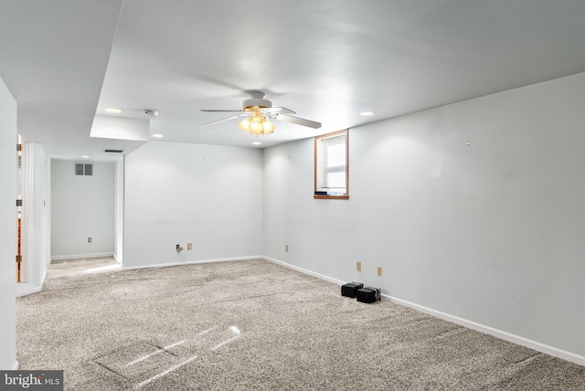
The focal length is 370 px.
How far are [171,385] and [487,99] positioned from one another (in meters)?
3.68

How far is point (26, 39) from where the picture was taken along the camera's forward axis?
1.63 metres

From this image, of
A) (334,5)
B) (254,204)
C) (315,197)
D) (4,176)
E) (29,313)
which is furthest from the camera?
(254,204)

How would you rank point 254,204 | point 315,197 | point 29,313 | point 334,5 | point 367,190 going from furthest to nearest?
point 254,204, point 315,197, point 367,190, point 29,313, point 334,5

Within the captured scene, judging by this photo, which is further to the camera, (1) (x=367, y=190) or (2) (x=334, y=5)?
(1) (x=367, y=190)

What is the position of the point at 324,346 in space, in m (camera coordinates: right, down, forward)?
(0.28, 1.31, 3.24)

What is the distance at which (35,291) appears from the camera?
4977 mm

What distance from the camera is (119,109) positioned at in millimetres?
4172

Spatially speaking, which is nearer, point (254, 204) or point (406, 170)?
point (406, 170)

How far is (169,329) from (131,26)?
273 centimetres

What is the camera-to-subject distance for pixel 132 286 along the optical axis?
5.36 m

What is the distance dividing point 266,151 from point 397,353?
5236 mm

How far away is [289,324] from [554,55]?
125 inches

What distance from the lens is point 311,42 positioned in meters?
2.41

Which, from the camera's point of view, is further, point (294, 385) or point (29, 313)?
point (29, 313)

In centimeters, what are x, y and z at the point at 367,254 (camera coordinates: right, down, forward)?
(102, 80, 507)

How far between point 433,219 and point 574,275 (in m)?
1.40

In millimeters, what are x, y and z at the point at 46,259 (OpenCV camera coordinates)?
(-4176, 1092, 6336)

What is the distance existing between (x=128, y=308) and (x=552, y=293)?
4270 millimetres

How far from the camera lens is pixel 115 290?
5109 mm

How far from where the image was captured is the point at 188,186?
7.09 meters

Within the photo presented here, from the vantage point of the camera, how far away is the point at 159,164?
22.4 feet

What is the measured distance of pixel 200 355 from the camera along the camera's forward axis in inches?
120
